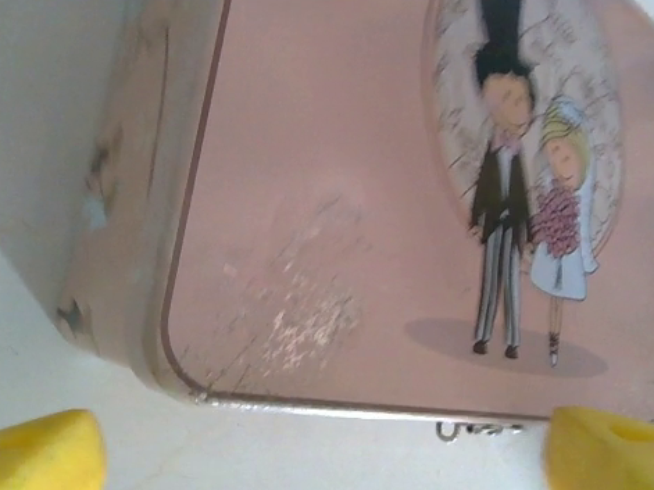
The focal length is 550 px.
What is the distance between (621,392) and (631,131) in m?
0.106

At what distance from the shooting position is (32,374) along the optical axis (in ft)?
0.525

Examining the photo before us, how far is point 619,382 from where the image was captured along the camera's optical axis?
21.1 centimetres

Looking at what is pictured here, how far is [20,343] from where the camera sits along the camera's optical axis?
15.9cm

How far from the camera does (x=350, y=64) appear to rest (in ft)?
0.449

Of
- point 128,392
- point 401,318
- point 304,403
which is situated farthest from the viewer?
point 128,392

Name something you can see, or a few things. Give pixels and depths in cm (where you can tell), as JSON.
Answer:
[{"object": "pink tin", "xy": [340, 138], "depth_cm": 13.4}, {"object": "tiny silver fitting", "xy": [476, 429]}]

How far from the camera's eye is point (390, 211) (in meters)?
0.143

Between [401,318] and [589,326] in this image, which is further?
[589,326]

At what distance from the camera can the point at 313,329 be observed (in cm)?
12.6

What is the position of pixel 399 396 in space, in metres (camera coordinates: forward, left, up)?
(0.141, -0.018, -0.039)

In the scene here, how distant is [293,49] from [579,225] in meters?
0.129

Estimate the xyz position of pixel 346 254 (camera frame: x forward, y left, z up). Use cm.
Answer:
(13.3, -0.5, -0.2)

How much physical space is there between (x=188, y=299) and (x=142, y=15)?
0.359 ft

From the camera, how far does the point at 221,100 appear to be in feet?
0.378

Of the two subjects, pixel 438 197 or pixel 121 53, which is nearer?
pixel 438 197

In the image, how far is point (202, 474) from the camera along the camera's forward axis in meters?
0.192

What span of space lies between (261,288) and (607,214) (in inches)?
6.09
